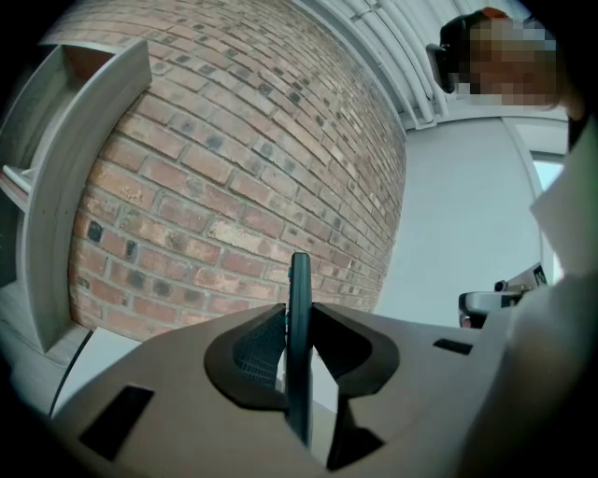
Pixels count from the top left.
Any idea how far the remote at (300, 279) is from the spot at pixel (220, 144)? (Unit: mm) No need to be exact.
Looks like 347 millimetres.
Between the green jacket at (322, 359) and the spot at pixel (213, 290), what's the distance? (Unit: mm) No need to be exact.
No green jacket in view, so I can't say.
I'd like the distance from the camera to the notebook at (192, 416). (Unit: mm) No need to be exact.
There isn't a notebook in this view.
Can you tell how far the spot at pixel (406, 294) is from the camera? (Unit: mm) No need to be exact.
It's about 770 millimetres away.
